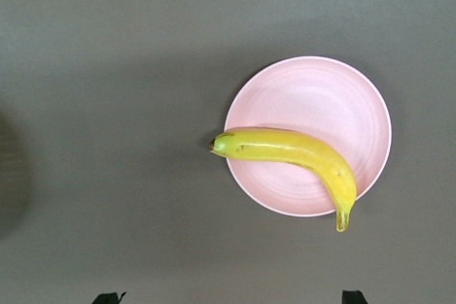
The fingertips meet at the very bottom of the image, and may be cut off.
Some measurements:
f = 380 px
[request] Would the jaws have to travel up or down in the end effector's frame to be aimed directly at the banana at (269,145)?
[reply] up
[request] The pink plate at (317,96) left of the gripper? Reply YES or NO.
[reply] NO
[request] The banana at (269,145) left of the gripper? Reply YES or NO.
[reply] NO
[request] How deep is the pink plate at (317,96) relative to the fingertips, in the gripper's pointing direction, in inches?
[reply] 11.8 inches
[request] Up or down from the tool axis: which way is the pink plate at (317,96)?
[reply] up
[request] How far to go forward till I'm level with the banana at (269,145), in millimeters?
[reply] 270 millimeters
